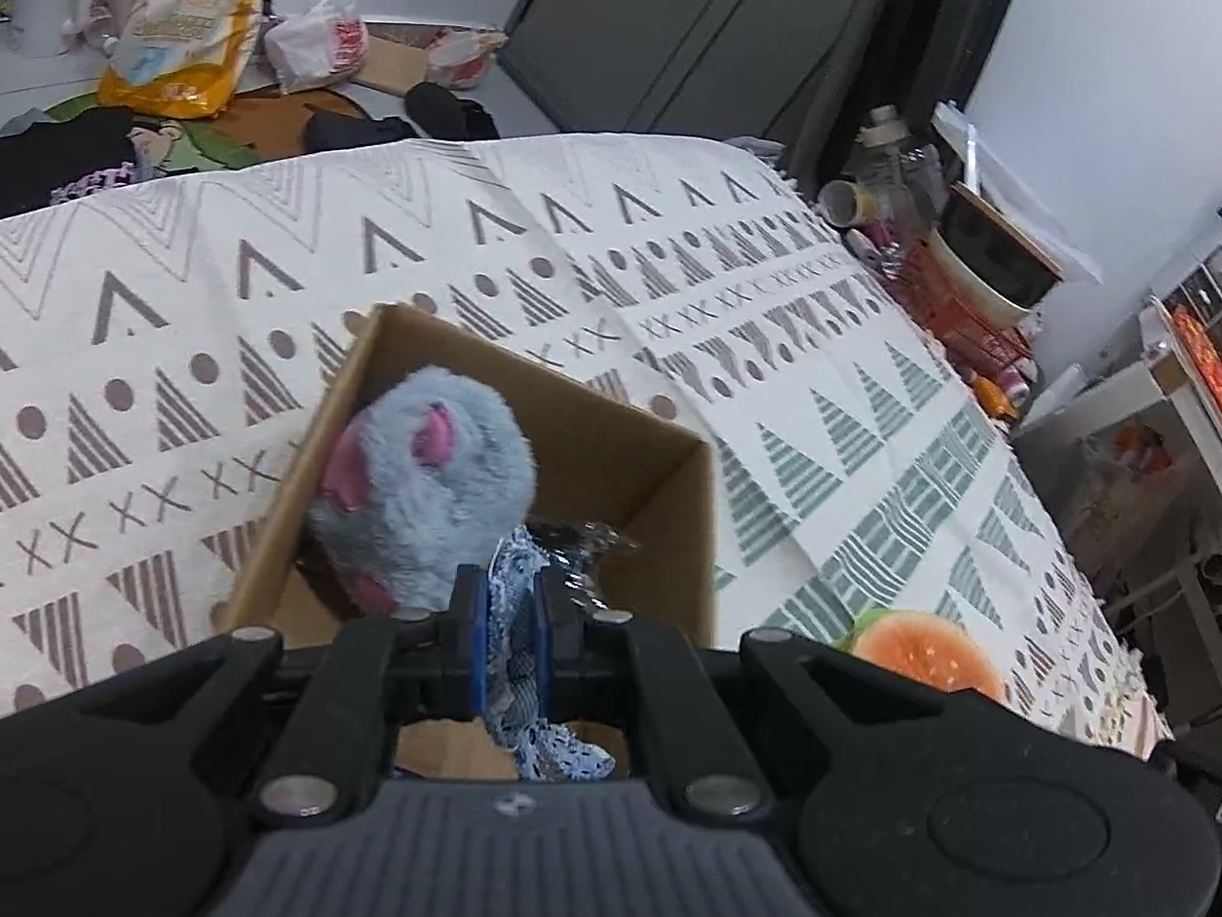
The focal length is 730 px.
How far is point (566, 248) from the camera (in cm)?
47.5
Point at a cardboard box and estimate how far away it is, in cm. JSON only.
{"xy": [619, 466], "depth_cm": 30.0}
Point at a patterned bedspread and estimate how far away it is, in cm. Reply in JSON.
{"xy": [67, 404], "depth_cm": 27.5}
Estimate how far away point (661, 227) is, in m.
0.538
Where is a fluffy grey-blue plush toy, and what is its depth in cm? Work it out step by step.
Position in the image: (430, 475)
Endpoints: (336, 575), (506, 405)
Size in the image = √((506 - 336)² + (575 - 405)²) = 240 px
Actual size ≈ 8.7 cm
Distance from the camera = focal length · actual size / size in the image = 730 · 8.7 / 240 = 26.5 cm
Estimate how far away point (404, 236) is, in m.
0.417
